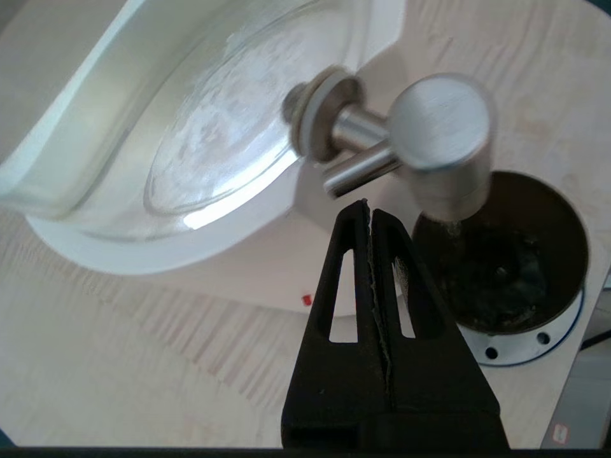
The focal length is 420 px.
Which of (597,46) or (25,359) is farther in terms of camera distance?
(25,359)

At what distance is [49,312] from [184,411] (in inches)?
9.18

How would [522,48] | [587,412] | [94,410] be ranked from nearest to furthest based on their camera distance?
[522,48] < [94,410] < [587,412]

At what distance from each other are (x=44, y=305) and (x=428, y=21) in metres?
0.551

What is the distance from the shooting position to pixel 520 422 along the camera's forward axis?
0.961 feet

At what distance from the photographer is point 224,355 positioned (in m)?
0.407

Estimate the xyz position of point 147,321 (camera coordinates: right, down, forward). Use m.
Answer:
(-0.170, 0.100, 0.456)

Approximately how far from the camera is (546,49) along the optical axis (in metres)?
0.364

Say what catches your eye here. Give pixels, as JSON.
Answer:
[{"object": "dispenser tap", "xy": [441, 143]}]

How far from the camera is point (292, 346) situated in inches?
14.98

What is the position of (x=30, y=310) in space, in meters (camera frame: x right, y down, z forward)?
(-0.340, 0.101, 0.529)

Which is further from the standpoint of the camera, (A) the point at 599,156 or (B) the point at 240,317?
(B) the point at 240,317

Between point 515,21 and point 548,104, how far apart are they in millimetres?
94

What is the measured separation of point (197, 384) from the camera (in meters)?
0.411

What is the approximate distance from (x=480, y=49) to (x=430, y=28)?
0.058m

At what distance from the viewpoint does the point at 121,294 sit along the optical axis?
481mm

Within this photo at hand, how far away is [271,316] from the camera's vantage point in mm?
399

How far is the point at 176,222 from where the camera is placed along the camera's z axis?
0.161 m
